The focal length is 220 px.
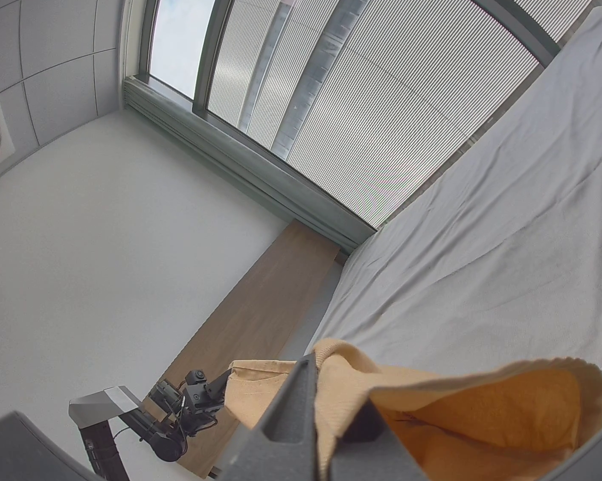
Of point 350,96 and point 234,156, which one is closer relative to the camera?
point 350,96

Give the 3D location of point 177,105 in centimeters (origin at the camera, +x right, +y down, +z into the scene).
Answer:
(-96.9, -103.2, 142.6)

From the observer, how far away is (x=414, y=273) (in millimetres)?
615

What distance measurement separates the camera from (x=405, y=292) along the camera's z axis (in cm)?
59.8

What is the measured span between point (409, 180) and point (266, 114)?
3.300 ft

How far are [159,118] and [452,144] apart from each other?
2.101 meters

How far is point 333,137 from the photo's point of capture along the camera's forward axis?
1233 mm

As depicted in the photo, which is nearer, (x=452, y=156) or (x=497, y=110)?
(x=497, y=110)

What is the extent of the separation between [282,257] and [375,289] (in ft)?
2.258

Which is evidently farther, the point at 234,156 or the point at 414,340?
the point at 234,156

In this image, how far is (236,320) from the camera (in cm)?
105.2

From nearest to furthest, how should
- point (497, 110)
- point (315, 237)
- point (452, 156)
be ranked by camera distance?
point (497, 110), point (452, 156), point (315, 237)

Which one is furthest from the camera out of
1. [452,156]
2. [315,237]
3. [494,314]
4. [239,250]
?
[315,237]

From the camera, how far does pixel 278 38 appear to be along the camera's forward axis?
99.5cm

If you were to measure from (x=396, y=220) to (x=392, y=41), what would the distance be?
3.017 feet

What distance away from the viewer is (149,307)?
96.5 centimetres

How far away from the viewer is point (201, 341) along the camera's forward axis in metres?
0.938

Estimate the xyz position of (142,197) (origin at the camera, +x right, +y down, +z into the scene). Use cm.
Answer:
(-105.3, -27.7, 128.2)

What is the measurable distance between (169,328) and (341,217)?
3.801ft

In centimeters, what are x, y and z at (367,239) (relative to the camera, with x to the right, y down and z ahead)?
(43.0, -0.6, 138.1)

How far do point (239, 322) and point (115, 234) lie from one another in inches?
35.17

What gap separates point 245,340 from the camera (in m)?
1.008

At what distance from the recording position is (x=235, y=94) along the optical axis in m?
1.363
